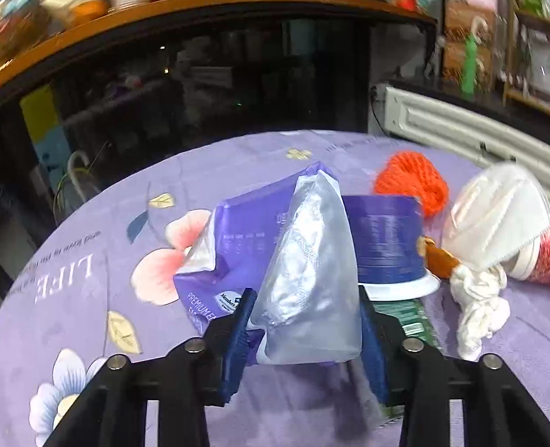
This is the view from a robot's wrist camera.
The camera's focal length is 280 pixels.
**Question:** is the floral lilac tablecloth at pixel 80,304 nearer to camera compared to the shelf at pixel 197,9
[A] No [B] Yes
**Answer:** B

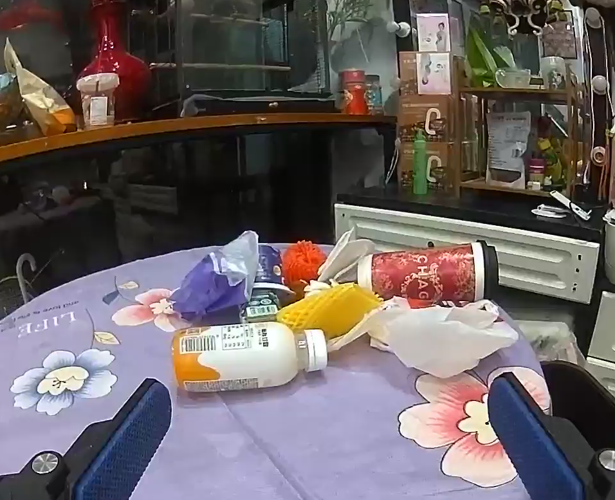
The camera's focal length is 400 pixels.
**Question:** is the wooden counter at pixel 123,136 nearer to camera compared to the crumpled white plastic bag at pixel 441,338
[A] No [B] Yes
**Answer:** A

